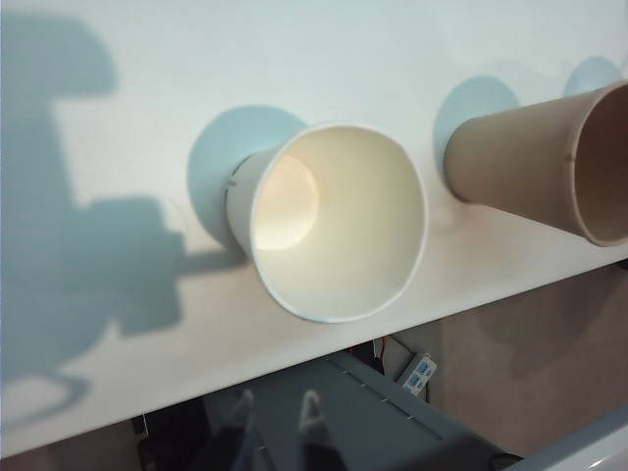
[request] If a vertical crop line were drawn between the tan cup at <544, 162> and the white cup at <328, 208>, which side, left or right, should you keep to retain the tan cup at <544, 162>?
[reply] right
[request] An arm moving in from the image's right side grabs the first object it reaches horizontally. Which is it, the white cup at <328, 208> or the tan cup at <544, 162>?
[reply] the tan cup
